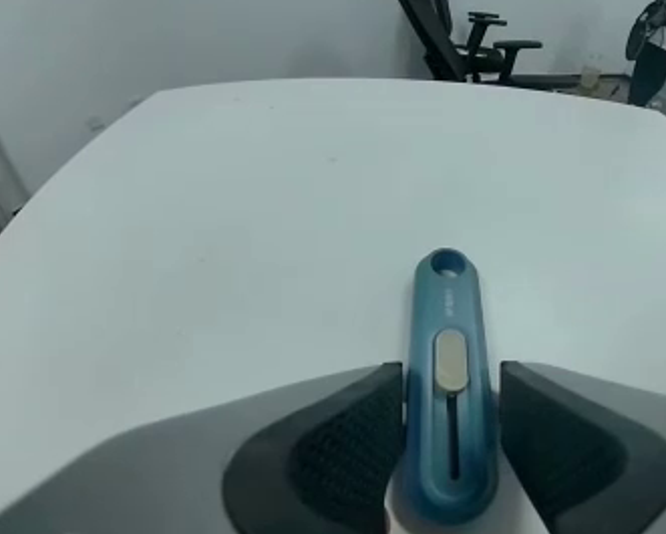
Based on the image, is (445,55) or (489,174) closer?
(489,174)

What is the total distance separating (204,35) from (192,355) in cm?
155.2

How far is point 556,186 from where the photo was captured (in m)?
0.172

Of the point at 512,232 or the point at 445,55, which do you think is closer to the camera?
the point at 512,232

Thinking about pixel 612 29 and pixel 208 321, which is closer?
pixel 208 321

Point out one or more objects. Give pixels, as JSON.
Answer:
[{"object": "knife", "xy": [443, 309]}]

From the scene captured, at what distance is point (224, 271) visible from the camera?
0.161 m

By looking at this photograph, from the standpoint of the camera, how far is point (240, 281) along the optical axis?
155 millimetres

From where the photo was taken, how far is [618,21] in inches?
59.51

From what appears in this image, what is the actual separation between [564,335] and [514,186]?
0.115m

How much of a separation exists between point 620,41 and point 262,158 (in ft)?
13.207

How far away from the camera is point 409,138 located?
23.0 centimetres

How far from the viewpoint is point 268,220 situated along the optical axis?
0.181m

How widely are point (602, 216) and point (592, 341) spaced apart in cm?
10.4

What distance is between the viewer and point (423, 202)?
0.176m

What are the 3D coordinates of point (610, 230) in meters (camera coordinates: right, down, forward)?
(0.173, -0.020, 0.137)

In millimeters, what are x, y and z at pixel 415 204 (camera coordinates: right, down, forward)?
(48, -37, 175)

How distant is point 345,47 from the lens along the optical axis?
4.582 feet
